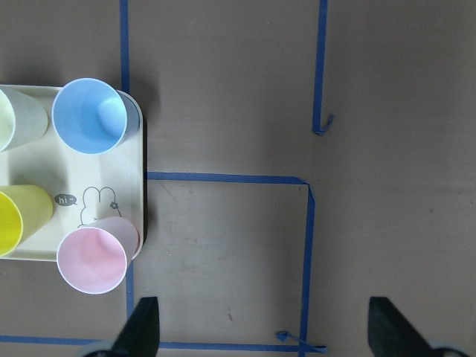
distance from fingertips to the blue cup?
35.3 cm.
